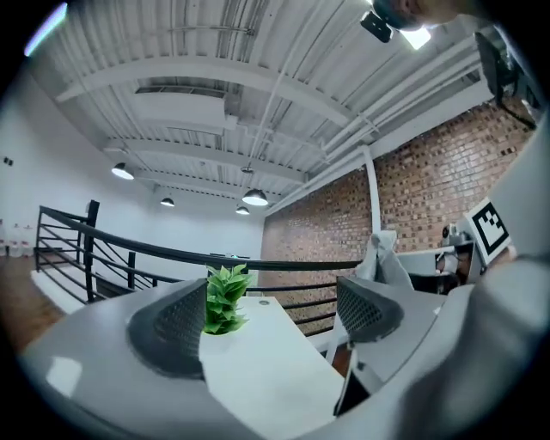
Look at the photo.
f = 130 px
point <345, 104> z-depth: 131.4 centimeters
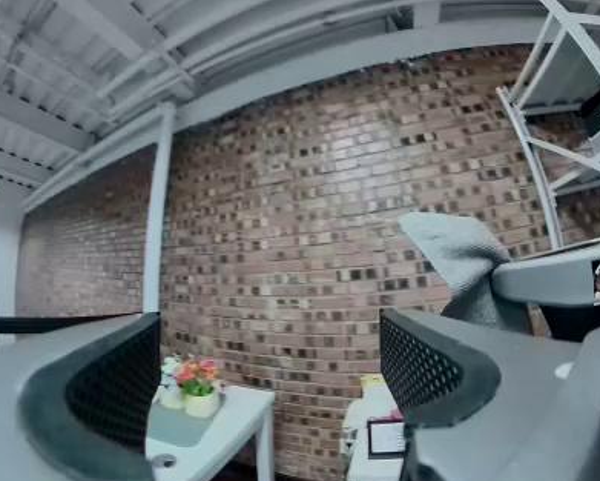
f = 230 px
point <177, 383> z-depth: 70.4 centimeters
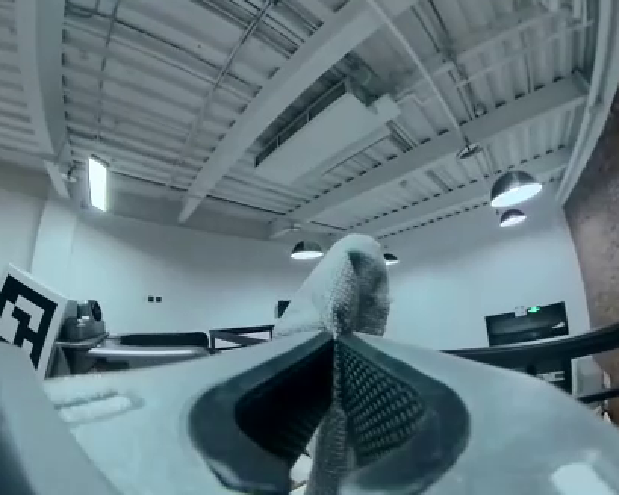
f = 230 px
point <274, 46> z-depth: 134.1 centimeters
